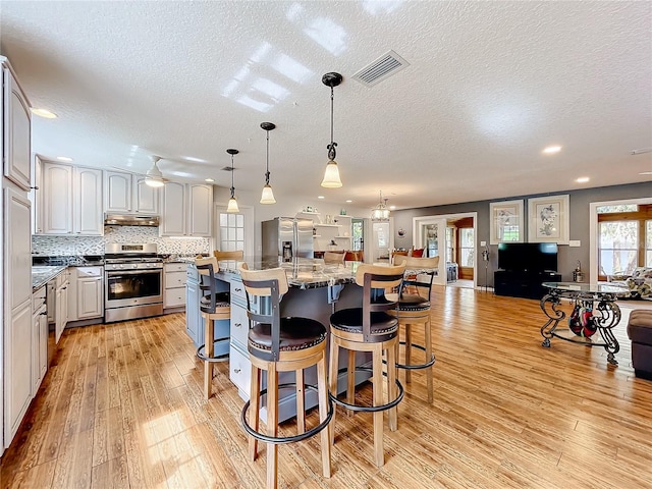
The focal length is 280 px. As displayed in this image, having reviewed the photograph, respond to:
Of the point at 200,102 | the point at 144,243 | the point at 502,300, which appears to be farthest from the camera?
the point at 502,300

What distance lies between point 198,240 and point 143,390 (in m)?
3.72

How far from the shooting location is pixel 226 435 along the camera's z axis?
1823 mm

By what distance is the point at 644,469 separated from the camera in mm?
1537

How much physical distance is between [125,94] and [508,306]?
6652 mm

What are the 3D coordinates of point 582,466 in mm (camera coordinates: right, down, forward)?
(1416, 1225, 1563)

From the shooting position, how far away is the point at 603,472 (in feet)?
4.99

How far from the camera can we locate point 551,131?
2.93 m

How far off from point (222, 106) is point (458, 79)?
1886 millimetres

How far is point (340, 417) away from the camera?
6.61 feet

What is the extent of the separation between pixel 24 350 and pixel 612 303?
17.4ft

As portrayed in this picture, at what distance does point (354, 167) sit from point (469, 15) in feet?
9.54

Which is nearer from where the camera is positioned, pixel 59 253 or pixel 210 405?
pixel 210 405

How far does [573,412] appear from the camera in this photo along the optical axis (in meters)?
2.05

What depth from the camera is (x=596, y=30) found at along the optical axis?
1537 mm

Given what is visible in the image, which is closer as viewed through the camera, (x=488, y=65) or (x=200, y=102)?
(x=488, y=65)

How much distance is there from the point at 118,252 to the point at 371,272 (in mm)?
4888

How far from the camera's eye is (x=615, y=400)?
2199 millimetres

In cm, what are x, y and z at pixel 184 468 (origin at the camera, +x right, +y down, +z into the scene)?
(-77, 123, 155)

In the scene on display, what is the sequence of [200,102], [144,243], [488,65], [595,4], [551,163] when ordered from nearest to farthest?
[595,4], [488,65], [200,102], [551,163], [144,243]

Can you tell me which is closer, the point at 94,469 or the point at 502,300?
the point at 94,469

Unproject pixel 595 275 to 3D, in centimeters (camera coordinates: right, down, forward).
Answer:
(566, 65, 594)

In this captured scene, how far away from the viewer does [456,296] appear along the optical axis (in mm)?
6637
